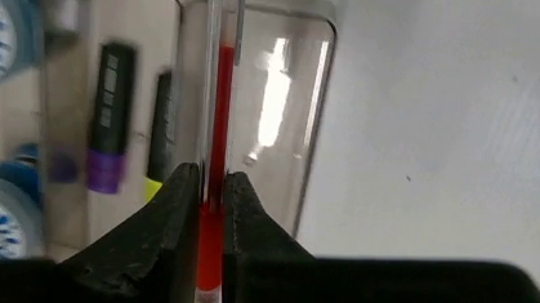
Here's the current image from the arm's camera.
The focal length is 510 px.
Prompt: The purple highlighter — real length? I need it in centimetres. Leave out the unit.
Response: 11

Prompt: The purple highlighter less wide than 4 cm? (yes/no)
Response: yes

